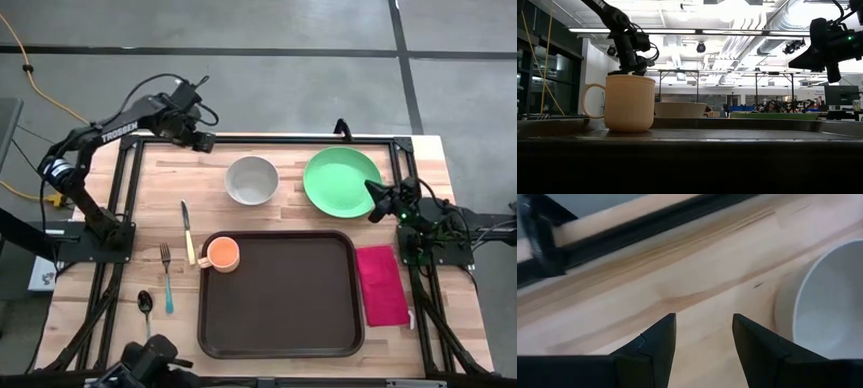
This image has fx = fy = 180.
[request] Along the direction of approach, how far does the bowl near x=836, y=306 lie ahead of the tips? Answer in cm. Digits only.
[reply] 13.4
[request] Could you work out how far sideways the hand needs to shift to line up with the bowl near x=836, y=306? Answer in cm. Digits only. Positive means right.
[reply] 20.1
